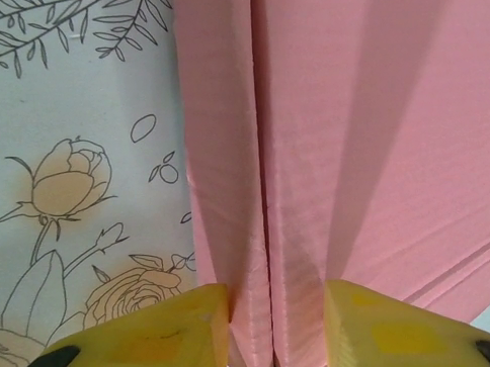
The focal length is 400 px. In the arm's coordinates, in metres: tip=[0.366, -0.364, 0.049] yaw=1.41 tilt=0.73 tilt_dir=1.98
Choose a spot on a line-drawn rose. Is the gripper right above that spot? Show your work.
Line-drawn rose: pixel (66, 185)
Spot straight below the gripper: (275, 300)
Gap right in the image ≈ -0.039 m
Gap up in the image ≈ 0.029 m
Image right, in the arm's axes = (cos(yaw), sin(yaw)) = (cos(1.41), sin(1.41)) = (0.160, 0.987)
Image up, in the arm's axes = (-sin(yaw), cos(yaw)) = (-0.987, 0.160)
Move = gap right × image right + gap up × image up = -0.039 × (0.160, 0.987) + 0.029 × (-0.987, 0.160) = (-0.035, -0.034) m
Goal = tip + move = (0.366, -0.364) + (-0.035, -0.034) = (0.331, -0.398) m
Length of the move = √((-0.035)² + (-0.034)²) = 0.049 m
Lined up (within 0.02 m)? 0.049 ≥ 0.02, so no
